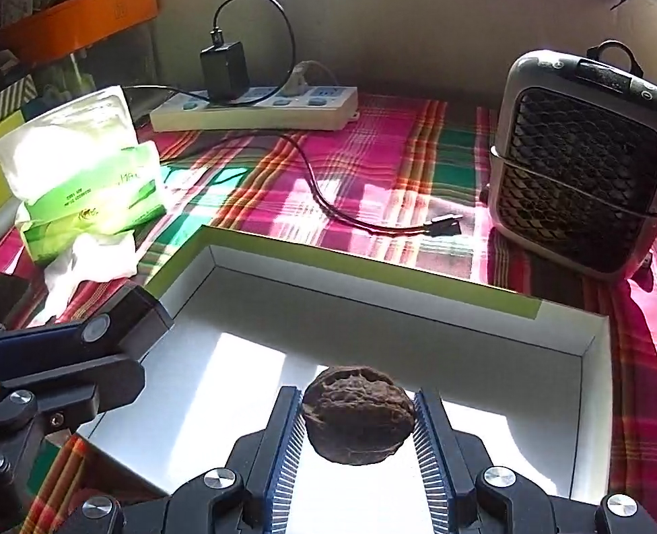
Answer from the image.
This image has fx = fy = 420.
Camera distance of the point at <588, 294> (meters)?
0.225 meters.
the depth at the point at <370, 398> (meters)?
0.100 meters.
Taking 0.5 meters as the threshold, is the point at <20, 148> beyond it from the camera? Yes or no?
No.
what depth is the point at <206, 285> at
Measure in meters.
0.259 meters.
